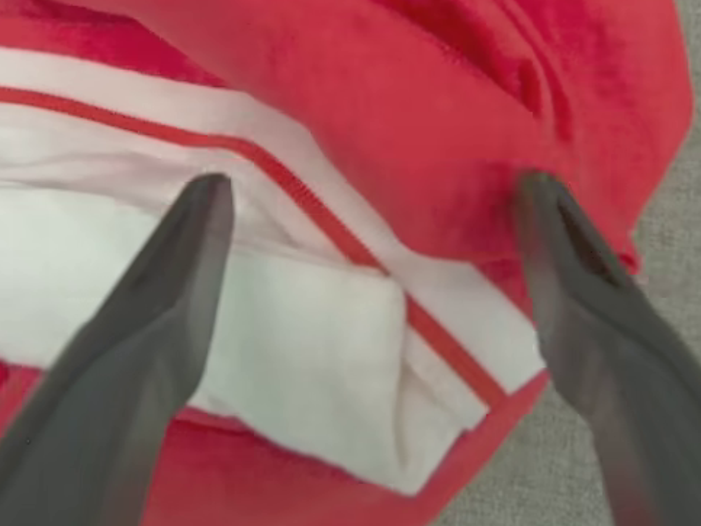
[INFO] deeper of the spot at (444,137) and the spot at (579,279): spot at (444,137)
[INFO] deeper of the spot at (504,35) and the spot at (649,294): spot at (649,294)
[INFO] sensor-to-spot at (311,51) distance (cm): 12
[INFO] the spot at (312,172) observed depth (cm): 13
